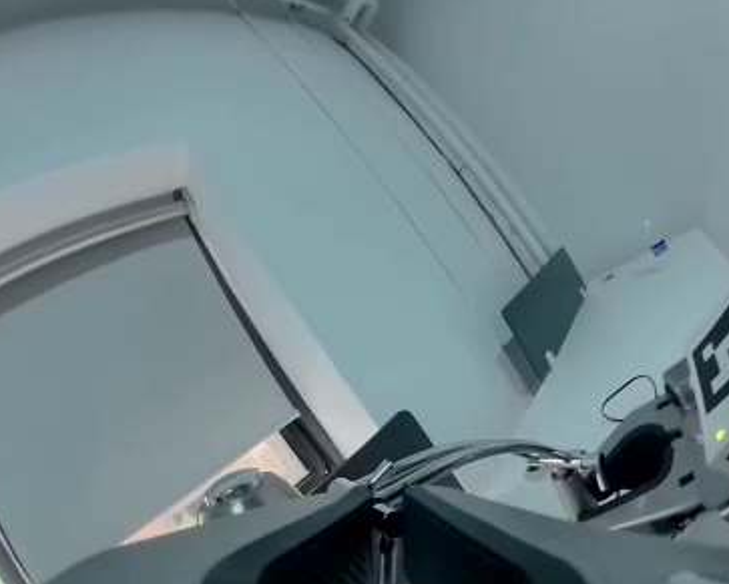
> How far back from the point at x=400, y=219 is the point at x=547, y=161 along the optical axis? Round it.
36 cm
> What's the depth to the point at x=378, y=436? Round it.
45 cm
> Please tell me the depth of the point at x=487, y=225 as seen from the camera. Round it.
128 cm
